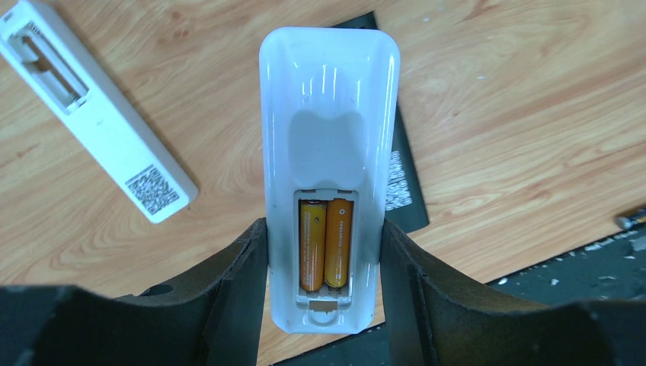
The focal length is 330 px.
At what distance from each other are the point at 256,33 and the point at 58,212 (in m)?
0.203

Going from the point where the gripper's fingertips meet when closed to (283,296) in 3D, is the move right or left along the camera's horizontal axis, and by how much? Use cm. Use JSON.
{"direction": "left", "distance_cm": 1.8}

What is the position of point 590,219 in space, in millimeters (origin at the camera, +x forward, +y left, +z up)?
(257, -207, -26)

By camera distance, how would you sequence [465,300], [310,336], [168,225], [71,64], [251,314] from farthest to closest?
[310,336] > [168,225] > [71,64] > [251,314] > [465,300]

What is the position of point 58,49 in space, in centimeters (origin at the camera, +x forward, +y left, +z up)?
(19.4, 16.1, 8.1)

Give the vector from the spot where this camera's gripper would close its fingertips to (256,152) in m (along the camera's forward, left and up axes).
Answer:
(0.087, 0.051, 0.042)

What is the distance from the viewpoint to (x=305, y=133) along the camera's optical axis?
0.115 metres

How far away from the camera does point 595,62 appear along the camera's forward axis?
21.9 centimetres

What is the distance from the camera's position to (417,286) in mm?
82

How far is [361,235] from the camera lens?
0.425 ft

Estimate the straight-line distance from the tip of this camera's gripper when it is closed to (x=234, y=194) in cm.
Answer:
12.0

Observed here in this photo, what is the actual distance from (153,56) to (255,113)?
0.245ft

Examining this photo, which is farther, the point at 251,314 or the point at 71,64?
the point at 71,64

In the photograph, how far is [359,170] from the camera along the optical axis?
0.391ft

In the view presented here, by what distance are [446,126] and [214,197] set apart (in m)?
0.177

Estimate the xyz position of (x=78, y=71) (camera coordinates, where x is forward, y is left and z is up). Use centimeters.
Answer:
(19.8, 15.2, 7.0)

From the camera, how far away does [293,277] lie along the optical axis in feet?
0.450

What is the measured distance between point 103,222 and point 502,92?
12.15 inches

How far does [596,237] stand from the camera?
262mm

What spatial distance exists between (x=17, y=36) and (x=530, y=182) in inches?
13.74

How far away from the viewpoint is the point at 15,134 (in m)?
0.230

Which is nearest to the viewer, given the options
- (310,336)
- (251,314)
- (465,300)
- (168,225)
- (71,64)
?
(465,300)

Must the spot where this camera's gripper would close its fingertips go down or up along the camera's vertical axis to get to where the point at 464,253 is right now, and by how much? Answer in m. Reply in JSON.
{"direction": "down", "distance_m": 0.037}

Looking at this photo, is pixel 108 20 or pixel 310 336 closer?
pixel 108 20

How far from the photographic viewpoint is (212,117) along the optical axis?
228 millimetres

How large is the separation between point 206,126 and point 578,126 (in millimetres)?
265

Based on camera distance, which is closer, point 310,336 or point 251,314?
point 251,314
